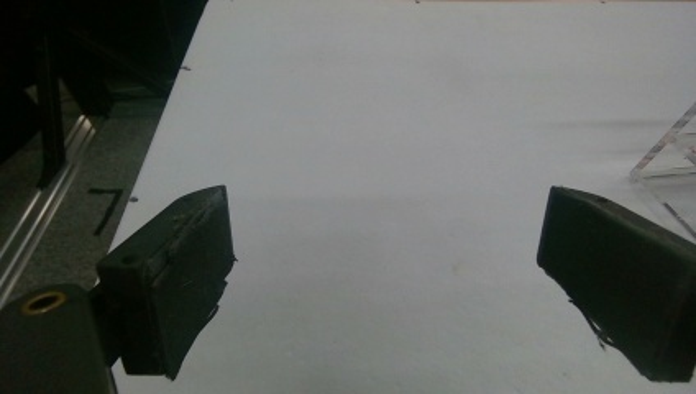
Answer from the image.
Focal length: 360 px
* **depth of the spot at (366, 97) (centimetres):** 24
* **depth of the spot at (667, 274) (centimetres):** 6
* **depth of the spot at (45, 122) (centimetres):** 95
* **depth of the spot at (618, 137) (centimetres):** 23
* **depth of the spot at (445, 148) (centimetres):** 21
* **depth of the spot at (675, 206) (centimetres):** 19
